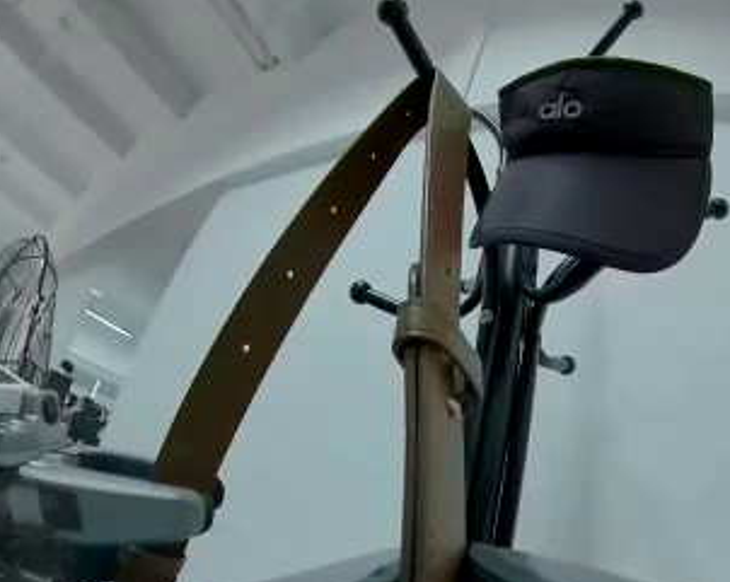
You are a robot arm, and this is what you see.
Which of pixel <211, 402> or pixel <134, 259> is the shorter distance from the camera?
pixel <211, 402>
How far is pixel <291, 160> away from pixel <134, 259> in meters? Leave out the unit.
1.77
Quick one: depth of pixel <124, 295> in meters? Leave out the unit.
3.10
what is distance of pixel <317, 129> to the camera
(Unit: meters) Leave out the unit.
1.35
